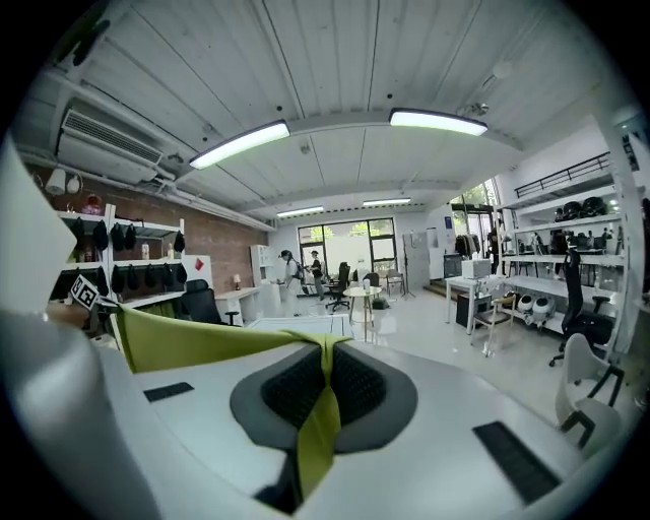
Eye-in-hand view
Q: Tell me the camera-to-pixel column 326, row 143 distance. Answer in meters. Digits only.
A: 2.61
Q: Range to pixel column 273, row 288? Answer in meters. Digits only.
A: 6.02
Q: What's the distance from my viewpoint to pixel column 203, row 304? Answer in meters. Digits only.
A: 2.42
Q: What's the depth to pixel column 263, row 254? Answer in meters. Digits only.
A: 6.52
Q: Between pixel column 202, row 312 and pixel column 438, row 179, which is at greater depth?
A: pixel column 438, row 179
